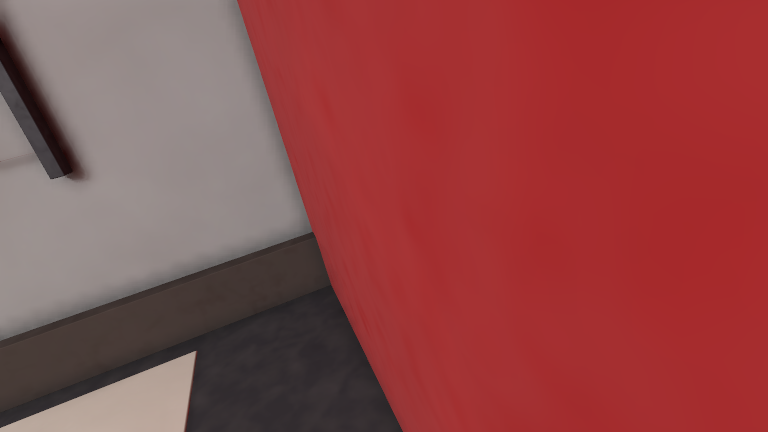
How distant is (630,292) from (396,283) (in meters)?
0.20

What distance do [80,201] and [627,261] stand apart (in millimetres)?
938

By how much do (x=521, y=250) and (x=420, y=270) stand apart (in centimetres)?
10.0

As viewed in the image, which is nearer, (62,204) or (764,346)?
(764,346)

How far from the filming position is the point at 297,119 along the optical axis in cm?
48.3

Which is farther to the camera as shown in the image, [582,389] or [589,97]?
[582,389]

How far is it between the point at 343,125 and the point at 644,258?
21.3 centimetres

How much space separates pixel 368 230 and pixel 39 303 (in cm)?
85.5

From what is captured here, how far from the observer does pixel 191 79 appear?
0.77m

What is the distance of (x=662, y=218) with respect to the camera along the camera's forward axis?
64mm

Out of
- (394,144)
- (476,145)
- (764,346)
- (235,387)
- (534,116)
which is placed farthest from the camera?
(235,387)

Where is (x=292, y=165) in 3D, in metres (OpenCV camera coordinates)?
(-0.192, -0.106, 0.834)

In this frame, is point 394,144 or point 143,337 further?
point 143,337

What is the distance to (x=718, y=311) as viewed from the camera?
6.1 cm

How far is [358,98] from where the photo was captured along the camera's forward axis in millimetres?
206

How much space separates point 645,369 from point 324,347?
71.6 centimetres

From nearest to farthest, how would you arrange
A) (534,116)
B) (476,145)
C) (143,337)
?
1. (534,116)
2. (476,145)
3. (143,337)

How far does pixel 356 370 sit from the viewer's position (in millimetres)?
669

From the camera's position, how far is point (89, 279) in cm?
81.1

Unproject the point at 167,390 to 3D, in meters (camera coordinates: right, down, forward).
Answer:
(-0.396, 0.319, 0.725)

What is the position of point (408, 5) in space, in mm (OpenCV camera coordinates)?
(7, -64, 121)

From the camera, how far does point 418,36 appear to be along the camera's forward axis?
0.12m

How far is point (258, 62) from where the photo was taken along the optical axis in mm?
767
